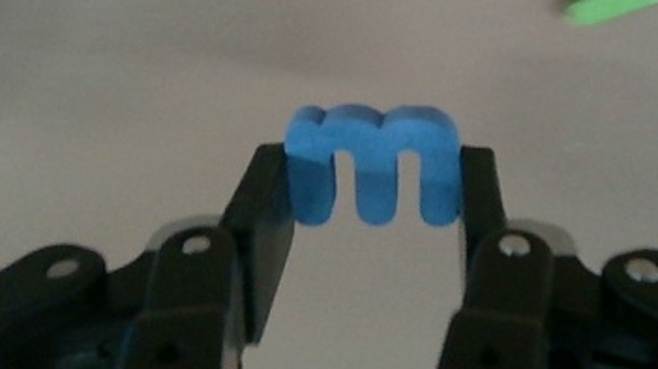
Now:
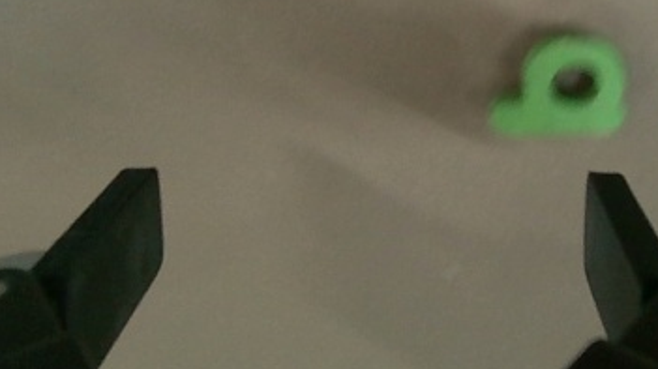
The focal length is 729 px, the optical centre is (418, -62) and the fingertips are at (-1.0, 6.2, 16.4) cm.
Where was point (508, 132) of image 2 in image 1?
[587, 21]
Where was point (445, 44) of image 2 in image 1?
out of view
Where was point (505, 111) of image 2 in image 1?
[579, 7]
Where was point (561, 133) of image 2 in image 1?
[629, 10]
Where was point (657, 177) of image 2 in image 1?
out of view
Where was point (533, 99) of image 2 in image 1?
out of view
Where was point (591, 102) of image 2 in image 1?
out of view
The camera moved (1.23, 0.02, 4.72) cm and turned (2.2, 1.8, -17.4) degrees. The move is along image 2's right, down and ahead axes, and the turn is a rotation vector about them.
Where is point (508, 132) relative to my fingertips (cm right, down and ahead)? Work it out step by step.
In image 1: (587, 21)
Lens distortion: small
With the camera's turn undone = (587, 21) rotated by (-2.2, -1.8, 17.4) degrees = (528, 92)
Disparity in y = 92 - 132 = -40 px
Pixels from centre = 92 - (-62) = 154 px
Depth = (focal length * move down - pixels from centre * move ahead) / disparity = (729 * 0.02 - 154 * 4.72) / (-40) = (14.58 - 726.88) / (-40) = -712.3 / (-40) = 17.8 cm
Right of the camera = (x - centre x) * depth / focal length = (508 - 418) * 17.8 / 729 = 2.2 cm
Down from the camera = (y - centre y) * depth / focal length = (132 - (-62)) * 17.8 / 729 = 4.7 cm
Offset = (right, down, depth) - fingertips = (2.2, 4.7, 17.8) - (-1.0, 6.2, 16.4) = (3.2, -1.5, 1.4) cm
If I closed now, would that point be between the fingertips? no
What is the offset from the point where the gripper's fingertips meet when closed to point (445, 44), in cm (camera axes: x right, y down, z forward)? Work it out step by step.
In image 1: out of view, so can't triangulate
Depth by eye ~ 18.4 cm
Right of the camera = (x - centre x) * depth / focal length = (445 - 418) * 18.4 / 729 = 0.7 cm
Down from the camera = (y - centre y) * depth / focal length = (44 - (-62)) * 18.4 / 729 = 2.7 cm
Offset = (right, down, depth) - fingertips = (0.7, 2.7, 18.4) - (-1.0, 6.2, 16.4) = (1.7, -3.5, 2.0) cm
If I closed now, would that point be between the fingertips? no
